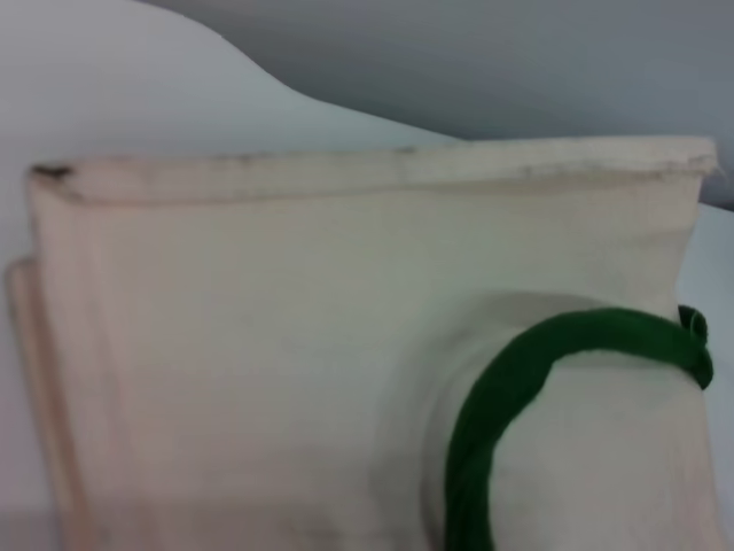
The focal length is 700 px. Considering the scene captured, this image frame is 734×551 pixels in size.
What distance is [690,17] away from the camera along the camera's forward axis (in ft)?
1.405

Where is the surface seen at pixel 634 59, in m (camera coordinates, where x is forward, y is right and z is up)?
(0.468, 0.182, 0.146)

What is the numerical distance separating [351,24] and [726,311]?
1.210ft

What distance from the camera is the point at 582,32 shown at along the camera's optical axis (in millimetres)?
445

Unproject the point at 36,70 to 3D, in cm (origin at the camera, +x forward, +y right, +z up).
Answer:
(34.7, -15.9, 10.2)

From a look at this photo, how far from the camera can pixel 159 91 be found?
37.7 centimetres

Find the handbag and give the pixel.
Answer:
(254, 346)

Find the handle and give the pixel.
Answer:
(516,380)

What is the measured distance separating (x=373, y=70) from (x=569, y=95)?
14.4 cm

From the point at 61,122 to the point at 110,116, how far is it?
0.024m

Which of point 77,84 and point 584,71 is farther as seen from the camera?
point 584,71

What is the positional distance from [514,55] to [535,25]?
0.099 feet

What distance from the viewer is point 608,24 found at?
43.7 cm

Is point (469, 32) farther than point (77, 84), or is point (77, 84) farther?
point (469, 32)

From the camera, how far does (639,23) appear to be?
0.435m

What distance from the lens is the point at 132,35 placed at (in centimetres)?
38.0

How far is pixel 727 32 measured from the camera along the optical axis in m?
0.438

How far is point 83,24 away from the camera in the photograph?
0.367 m
